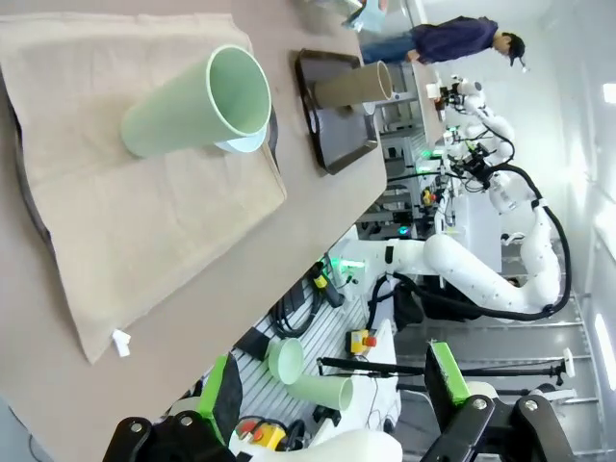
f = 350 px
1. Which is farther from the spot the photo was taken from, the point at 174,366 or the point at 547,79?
The point at 547,79
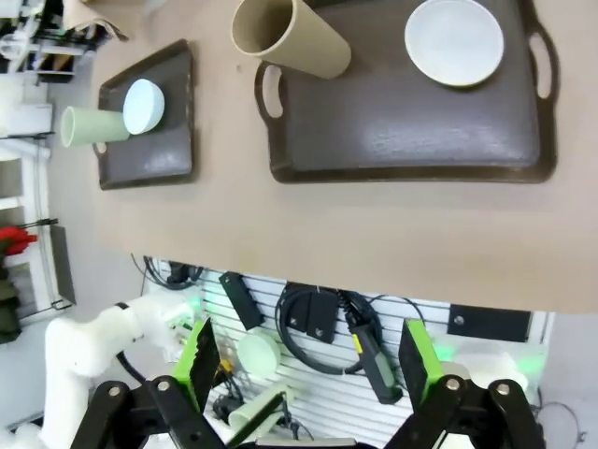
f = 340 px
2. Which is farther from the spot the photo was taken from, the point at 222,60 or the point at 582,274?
The point at 222,60
